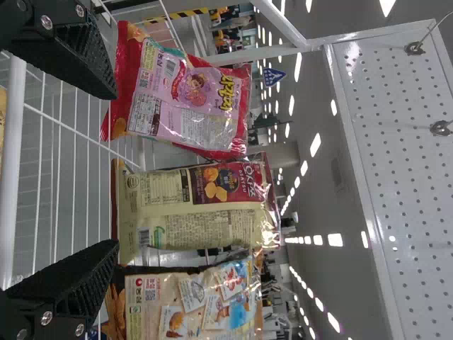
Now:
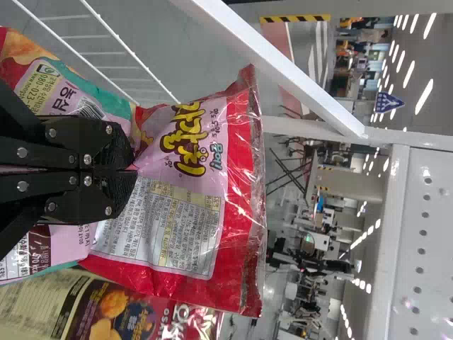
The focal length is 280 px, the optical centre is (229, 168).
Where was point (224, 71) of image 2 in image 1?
hidden
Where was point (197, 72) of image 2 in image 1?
hidden
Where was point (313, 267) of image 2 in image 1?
hidden
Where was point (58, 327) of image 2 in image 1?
[184, 195]
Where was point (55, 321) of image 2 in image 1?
[181, 192]
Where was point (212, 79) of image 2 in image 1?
hidden
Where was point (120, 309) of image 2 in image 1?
[216, 175]
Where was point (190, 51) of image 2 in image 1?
hidden
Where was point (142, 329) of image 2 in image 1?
[233, 182]
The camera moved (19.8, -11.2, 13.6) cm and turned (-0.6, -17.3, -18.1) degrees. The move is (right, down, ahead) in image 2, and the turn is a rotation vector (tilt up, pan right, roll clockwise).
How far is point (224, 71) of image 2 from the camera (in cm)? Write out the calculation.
Match in image 1: hidden, so can't triangulate
Depth by eye ≈ 267.9 cm
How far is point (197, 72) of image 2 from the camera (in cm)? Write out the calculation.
Match in image 1: hidden, so can't triangulate
Depth by eye ≈ 226.7 cm
